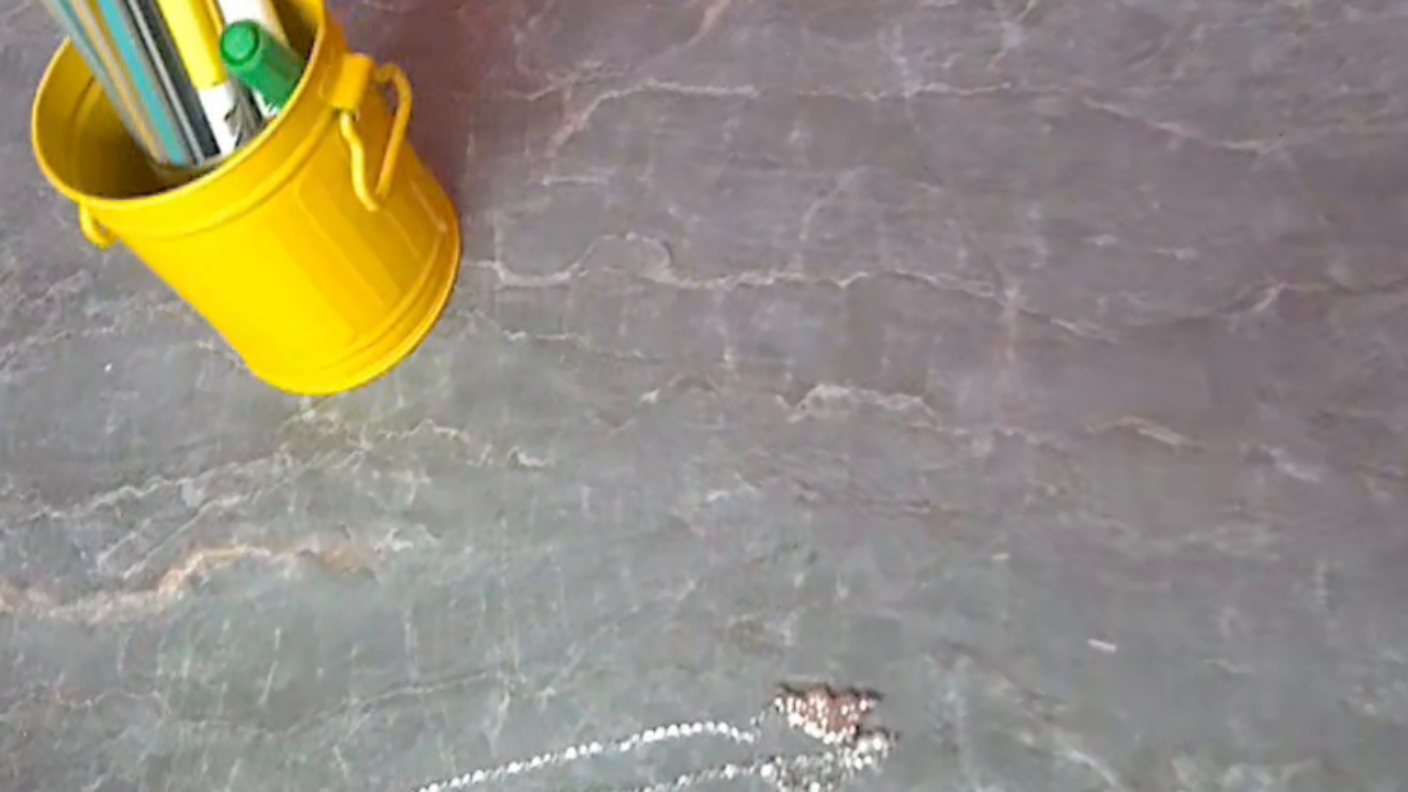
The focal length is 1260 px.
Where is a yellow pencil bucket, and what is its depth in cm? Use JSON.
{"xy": [309, 243], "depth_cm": 37.8}
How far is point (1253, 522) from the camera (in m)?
0.33
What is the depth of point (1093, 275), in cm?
37.3
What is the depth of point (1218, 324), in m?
0.35
